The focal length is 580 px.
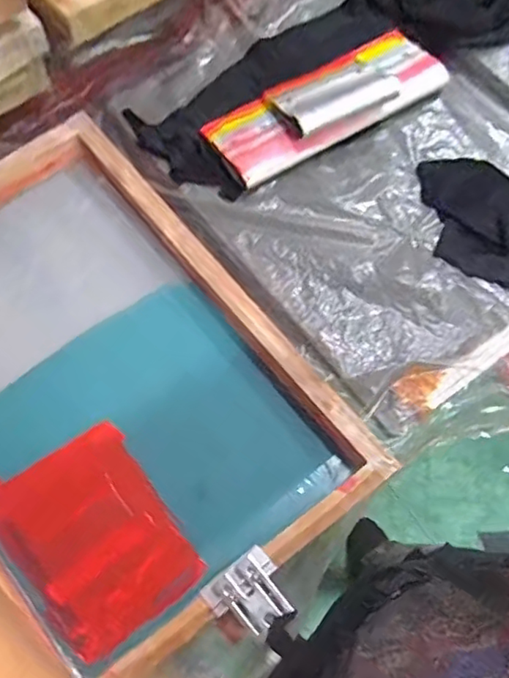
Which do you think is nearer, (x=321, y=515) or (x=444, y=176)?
(x=321, y=515)

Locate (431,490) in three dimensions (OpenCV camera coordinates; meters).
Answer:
(0.483, 0.427, 1.564)

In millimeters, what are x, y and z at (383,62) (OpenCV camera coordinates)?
(187, -389, 967)

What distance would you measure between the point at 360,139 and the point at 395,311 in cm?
29.0

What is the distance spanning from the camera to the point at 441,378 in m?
0.752

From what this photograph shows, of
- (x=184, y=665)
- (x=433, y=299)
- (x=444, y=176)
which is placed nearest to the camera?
(x=184, y=665)

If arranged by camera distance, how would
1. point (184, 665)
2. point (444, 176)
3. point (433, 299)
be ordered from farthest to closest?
point (444, 176), point (433, 299), point (184, 665)

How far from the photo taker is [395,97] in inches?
36.05

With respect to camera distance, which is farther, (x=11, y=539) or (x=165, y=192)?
(x=165, y=192)

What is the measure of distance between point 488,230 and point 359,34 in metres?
0.430

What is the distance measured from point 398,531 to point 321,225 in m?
1.018

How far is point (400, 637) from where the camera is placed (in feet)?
1.142

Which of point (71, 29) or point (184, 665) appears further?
point (71, 29)

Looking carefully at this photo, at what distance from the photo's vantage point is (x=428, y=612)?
36.6 cm

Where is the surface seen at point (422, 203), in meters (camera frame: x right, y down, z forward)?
(0.237, -0.179, 0.893)

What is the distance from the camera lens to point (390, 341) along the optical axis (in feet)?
2.575

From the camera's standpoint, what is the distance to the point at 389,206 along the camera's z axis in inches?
34.95

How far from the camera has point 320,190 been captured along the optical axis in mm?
887

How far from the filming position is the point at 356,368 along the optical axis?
0.771 meters

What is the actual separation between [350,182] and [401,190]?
0.074m

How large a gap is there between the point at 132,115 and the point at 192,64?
0.135m

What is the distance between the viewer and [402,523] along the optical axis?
1.558 m

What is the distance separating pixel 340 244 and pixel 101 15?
1.704 ft
